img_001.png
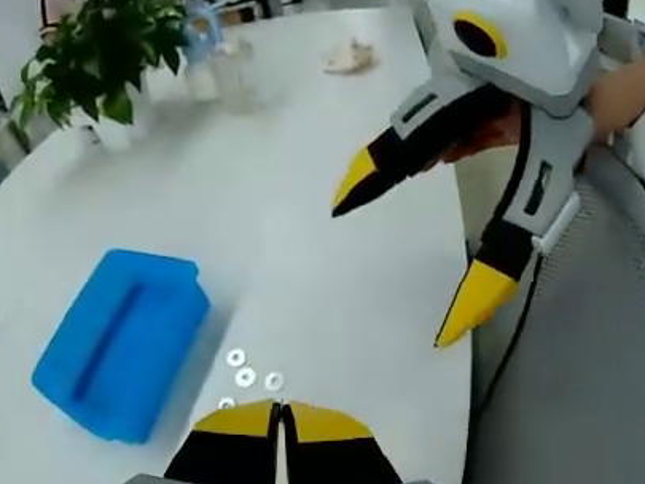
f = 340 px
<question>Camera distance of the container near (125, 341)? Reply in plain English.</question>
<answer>Close to 11 inches.</answer>
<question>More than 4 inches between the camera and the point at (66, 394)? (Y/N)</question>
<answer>Y</answer>
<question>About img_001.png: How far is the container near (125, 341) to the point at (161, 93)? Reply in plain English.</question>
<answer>Somewhere around 30 inches.</answer>
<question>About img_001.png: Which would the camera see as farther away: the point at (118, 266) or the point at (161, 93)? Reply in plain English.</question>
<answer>Probably the point at (161, 93).</answer>
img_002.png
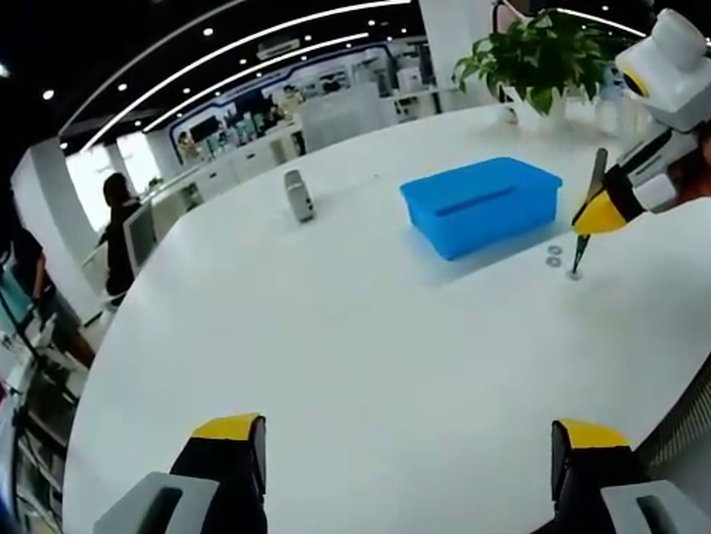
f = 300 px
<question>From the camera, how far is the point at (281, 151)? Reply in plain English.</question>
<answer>The point at (281, 151) sits about 104 inches away.</answer>
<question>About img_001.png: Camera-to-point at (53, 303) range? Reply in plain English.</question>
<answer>I'd estimate 13 inches.</answer>
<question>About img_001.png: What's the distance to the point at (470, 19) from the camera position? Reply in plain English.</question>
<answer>Its depth is about 4 inches.</answer>
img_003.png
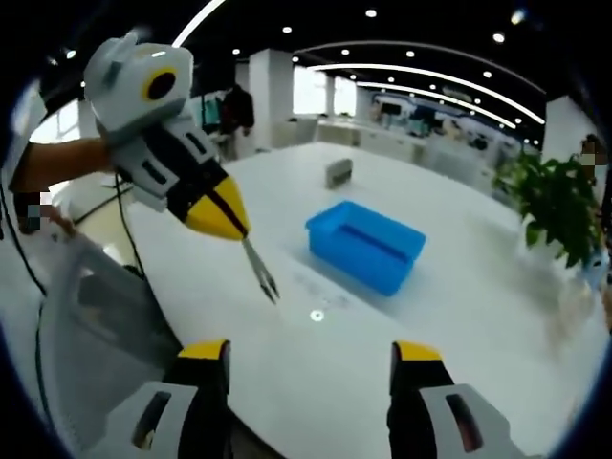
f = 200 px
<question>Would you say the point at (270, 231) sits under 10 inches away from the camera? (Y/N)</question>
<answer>N</answer>
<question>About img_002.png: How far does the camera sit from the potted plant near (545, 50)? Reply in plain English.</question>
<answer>16 inches from the camera.</answer>
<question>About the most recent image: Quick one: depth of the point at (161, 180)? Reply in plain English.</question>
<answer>Looks like 4 inches.</answer>
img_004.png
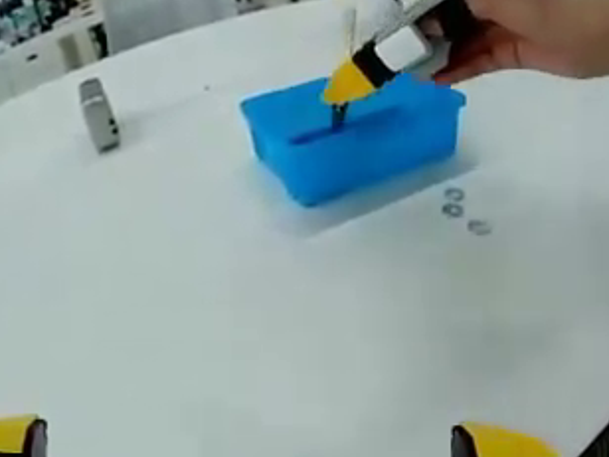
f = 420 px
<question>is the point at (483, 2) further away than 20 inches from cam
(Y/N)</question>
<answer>N</answer>
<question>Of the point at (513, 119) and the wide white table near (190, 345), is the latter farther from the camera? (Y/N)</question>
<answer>N</answer>
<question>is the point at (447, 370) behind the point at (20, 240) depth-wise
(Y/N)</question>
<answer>N</answer>
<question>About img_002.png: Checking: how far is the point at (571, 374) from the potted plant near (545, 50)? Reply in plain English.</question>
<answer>That's roughly 26 inches.</answer>
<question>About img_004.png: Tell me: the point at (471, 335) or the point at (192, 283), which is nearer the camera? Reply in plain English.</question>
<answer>Should be the point at (471, 335).</answer>
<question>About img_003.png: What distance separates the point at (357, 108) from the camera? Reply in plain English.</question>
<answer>I'd estimate 204 inches.</answer>
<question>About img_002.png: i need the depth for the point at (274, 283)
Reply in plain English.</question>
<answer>The point at (274, 283) sits about 15 inches away.</answer>
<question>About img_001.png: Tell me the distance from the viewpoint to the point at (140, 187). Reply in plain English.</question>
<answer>It's about 18 inches away.</answer>
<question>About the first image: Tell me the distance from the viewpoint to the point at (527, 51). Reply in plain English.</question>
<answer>About 4 inches.</answer>
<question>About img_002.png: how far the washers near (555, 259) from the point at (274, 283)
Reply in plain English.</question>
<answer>Around 13 inches.</answer>
